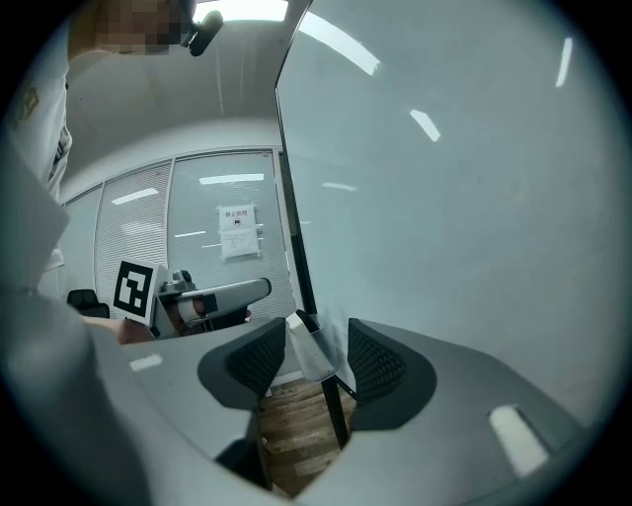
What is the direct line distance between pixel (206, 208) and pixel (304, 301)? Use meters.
Approximately 1.350 meters.

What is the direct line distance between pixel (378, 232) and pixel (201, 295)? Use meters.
Approximately 0.193 meters.

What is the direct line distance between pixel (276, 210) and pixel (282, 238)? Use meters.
Approximately 0.272 meters.

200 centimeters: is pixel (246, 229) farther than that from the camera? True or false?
False.

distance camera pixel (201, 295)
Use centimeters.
Approximately 13.3 centimeters.

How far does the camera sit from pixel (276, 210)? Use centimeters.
Approximately 134.4 centimeters.

